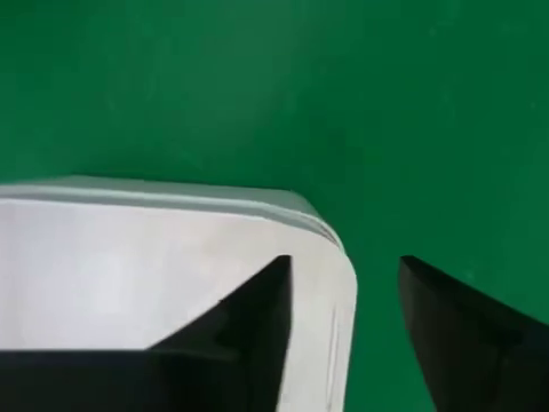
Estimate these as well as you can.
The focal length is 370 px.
is the camera less than 14 centimeters away from the spot at pixel <41, 50>
Reply YES or NO. NO
What's the 3D distance the spot at pixel <221, 278> to the spot at pixel <41, 50>, in cm? About 18.4 centimeters
how far the spot at pixel <212, 108> from the spot at pixel <508, 268>
I need it in cm. About 24.3 centimeters
Camera-to-spot at pixel <508, 268> range, in cm? About 26.1 centimeters
camera to the spot at pixel <165, 222> distance pls
I need it in cm. About 26.3 centimeters
Could you work out the distance between the spot at pixel <36, 119> and the spot at pixel <165, 222>, in cm? About 10.4 centimeters
Does the spot at pixel <443, 110> lie beyond 20 centimeters of the camera? Reply YES or NO. YES
Can you tell how far the spot at pixel <36, 119> is from the camera, in cm? About 25.4 centimeters
